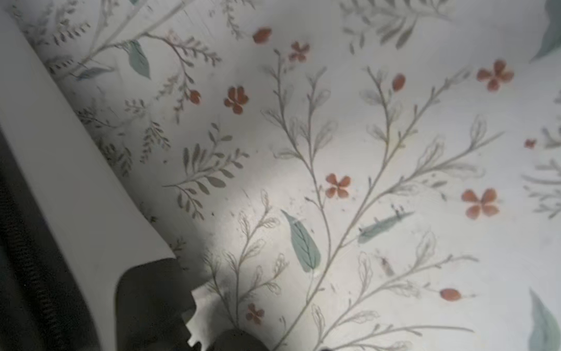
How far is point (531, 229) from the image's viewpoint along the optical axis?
18.0 centimetres

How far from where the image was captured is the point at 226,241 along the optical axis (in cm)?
22.3

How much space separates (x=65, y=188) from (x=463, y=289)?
0.199 meters

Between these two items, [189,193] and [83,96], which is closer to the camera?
[189,193]

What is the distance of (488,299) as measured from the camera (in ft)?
0.604

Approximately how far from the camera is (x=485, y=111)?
0.609 feet

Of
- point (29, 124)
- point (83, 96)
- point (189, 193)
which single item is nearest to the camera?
point (29, 124)

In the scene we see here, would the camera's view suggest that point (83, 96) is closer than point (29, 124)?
No

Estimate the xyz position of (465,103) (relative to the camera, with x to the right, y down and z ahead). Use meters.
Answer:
(0.084, -0.032, 0.188)

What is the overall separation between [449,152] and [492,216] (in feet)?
0.104

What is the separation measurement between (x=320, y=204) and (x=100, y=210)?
12.2 cm

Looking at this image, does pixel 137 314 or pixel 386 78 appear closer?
pixel 137 314

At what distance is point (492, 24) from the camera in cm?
18.5

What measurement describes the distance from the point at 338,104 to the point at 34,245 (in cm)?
16.4

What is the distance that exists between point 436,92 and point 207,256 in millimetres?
155

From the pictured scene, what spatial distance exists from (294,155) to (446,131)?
0.245 ft

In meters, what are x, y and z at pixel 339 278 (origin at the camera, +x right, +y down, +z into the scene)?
(0.029, 0.052, 0.203)

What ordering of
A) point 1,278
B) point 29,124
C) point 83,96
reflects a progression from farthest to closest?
point 83,96 > point 29,124 > point 1,278

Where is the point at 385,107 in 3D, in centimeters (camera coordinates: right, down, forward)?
(5.2, -3.3, 19.8)

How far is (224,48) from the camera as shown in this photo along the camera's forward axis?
8.91 inches

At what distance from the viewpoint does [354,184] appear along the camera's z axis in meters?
0.202

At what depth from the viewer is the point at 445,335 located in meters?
0.189

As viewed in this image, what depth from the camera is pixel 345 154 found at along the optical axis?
0.203 metres
